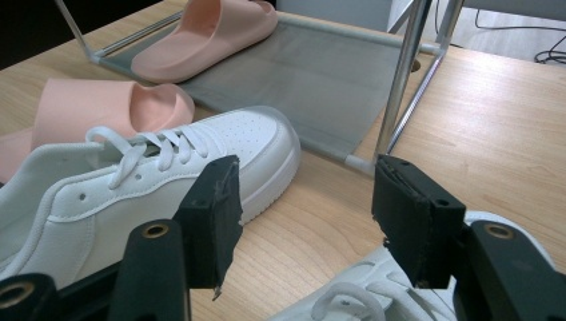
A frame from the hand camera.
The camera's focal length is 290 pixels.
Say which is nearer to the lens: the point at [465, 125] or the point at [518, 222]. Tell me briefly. Closer: the point at [518, 222]
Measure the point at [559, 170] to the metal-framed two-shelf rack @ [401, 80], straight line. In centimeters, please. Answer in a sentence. I get 20.2 cm.
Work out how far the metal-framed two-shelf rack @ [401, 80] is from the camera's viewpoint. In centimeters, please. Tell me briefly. 19.7 cm.
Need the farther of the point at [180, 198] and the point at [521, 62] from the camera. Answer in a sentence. It's the point at [521, 62].
